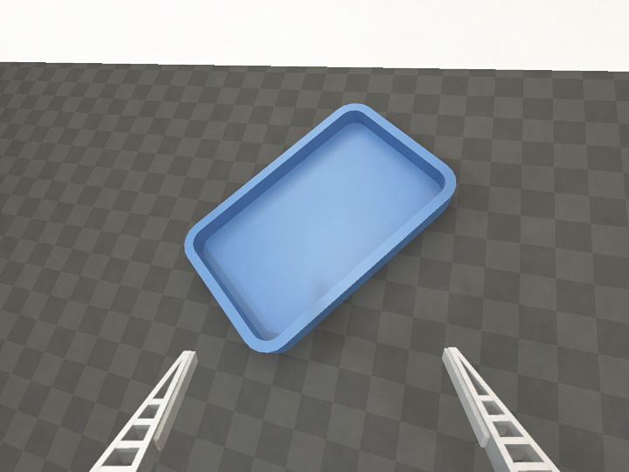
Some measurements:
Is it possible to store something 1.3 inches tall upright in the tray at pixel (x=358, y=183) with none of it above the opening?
nope
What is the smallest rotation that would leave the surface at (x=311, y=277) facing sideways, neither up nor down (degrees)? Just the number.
90
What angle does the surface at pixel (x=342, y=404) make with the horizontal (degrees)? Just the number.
0
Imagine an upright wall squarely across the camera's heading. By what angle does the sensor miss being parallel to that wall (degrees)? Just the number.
66
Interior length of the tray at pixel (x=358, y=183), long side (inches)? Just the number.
8.1
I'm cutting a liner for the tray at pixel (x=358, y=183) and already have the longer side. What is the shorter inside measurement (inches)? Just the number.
4.9
